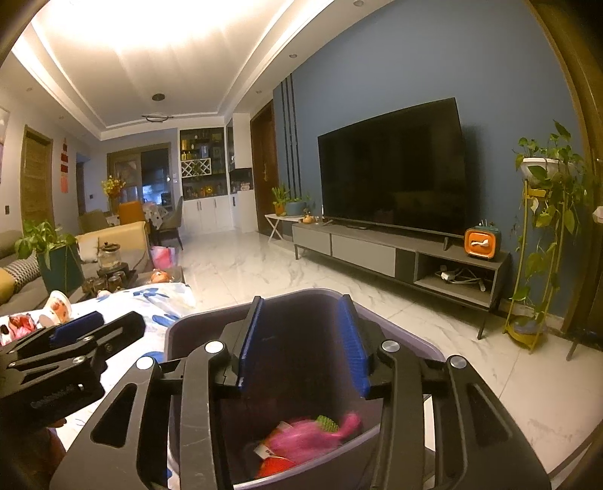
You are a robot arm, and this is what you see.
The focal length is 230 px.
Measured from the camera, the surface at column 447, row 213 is 1.201 meters away.
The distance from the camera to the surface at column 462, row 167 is 1.027 meters.
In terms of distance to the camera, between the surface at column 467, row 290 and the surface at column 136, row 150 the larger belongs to the surface at column 136, row 150.
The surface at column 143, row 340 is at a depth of 0.257 meters.
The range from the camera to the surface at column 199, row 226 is 4.724 meters.
